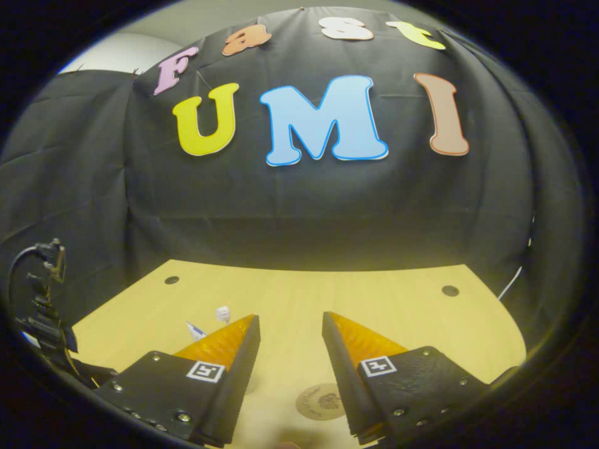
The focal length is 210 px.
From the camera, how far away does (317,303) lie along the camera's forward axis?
39.8cm

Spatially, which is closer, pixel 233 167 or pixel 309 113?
pixel 309 113

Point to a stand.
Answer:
(42, 299)

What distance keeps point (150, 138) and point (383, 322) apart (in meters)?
1.067

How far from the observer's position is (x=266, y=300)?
0.417 metres

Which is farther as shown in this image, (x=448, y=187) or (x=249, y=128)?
(x=249, y=128)

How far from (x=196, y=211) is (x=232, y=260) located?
247 millimetres

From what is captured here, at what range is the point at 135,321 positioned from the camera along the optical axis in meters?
0.286

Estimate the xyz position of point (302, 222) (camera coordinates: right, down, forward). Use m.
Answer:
(0.009, -0.005, 0.583)

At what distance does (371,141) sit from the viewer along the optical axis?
17.98 inches

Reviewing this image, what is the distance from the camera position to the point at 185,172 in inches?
24.63

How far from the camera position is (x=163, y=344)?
0.241 m

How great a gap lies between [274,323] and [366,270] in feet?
1.131

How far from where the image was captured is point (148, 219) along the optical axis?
0.711 meters

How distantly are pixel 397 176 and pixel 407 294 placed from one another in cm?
33.5

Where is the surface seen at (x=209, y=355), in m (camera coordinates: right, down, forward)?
(-0.046, 0.079, 0.076)

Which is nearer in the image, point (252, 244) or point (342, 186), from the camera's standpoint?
point (342, 186)

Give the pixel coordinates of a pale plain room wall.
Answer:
(136, 53)

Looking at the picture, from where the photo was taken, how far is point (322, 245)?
58.5 cm
